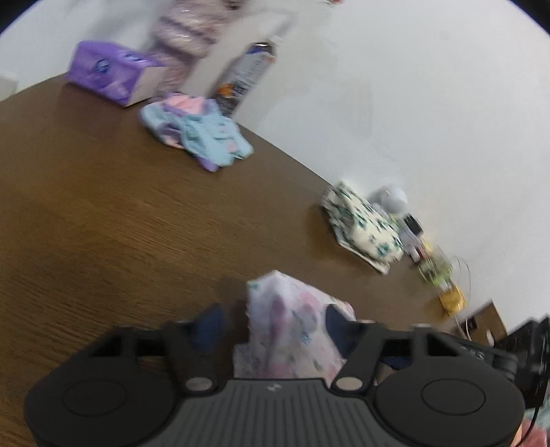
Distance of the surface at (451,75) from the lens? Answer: 0.448 meters.
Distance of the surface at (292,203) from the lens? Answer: 0.416 meters.
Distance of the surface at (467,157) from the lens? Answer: 0.627 meters.
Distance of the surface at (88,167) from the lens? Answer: 0.183 meters.
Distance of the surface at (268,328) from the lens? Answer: 0.153 meters.
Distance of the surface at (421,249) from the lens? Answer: 0.799 meters.
